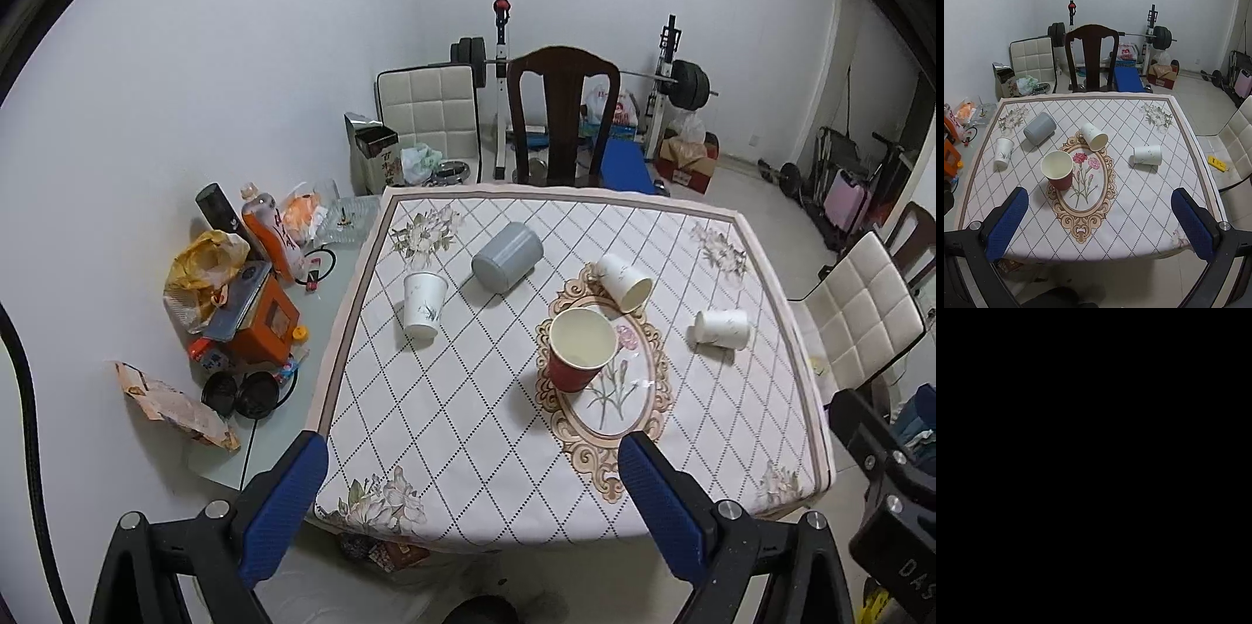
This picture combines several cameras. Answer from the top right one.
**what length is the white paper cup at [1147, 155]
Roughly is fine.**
9 cm.

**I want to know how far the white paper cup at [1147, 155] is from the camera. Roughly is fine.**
52 cm.

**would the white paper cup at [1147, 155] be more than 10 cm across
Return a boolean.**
False

